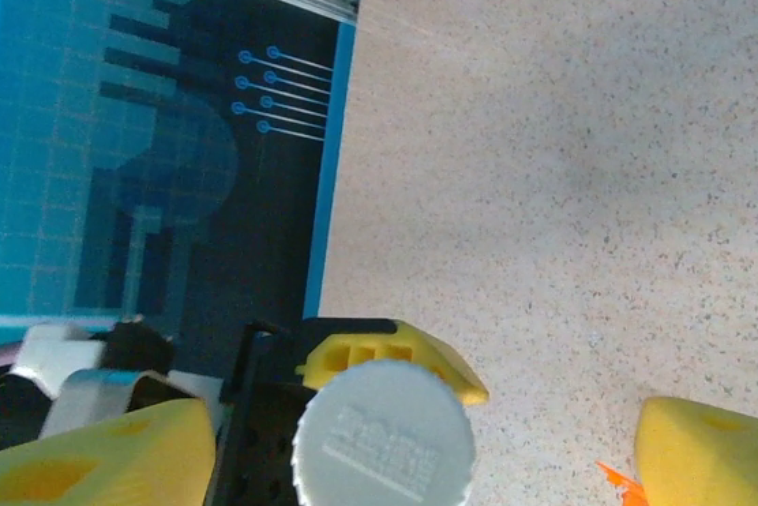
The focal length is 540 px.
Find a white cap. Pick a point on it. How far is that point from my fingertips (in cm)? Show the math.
Where the fingertips would meet: pixel (423, 426), depth ≈ 9.3 cm
White cap: pixel (383, 453), depth ≈ 11.7 cm
Forward = object depth - fingertip depth = 11.7 - 9.3 = 2.4 cm
Right of the fingertips ≈ -0.8 cm
Down from the fingertips ≈ 1.5 cm
Total distance = √(forward² + right² + down²) = √(2.4² + (-0.8)² + 1.5²) = 2.9 cm
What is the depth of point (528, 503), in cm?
40.2
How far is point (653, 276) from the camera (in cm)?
34.2
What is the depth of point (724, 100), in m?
0.317
